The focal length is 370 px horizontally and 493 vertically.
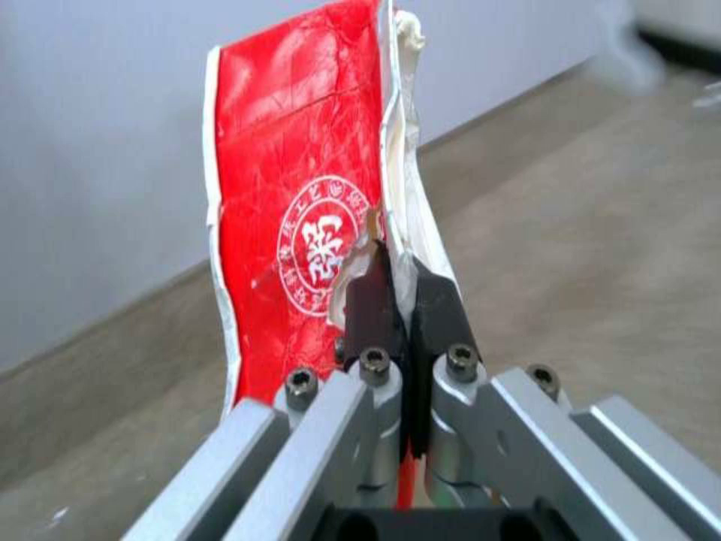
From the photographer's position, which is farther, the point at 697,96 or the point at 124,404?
the point at 697,96

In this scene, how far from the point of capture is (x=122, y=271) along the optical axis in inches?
19.93

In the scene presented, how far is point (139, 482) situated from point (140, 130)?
0.30 metres

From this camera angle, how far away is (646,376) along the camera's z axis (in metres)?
0.40

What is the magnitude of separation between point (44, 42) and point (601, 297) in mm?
660

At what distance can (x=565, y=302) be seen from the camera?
0.47m

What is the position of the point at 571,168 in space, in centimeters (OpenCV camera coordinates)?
(36.2, -13.1, 62.7)

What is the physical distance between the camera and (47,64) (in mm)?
378

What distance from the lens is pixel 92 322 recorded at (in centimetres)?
51.8

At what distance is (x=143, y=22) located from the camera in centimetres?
40.4

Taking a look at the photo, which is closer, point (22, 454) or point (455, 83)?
point (22, 454)

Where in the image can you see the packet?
[294, 188]

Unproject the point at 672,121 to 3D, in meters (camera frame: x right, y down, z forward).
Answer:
(0.576, -0.206, 0.674)

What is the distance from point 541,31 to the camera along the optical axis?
731mm

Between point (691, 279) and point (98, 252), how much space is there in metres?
0.76

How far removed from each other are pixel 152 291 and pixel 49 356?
0.14m

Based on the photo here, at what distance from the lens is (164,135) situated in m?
0.46

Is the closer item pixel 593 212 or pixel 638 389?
pixel 638 389
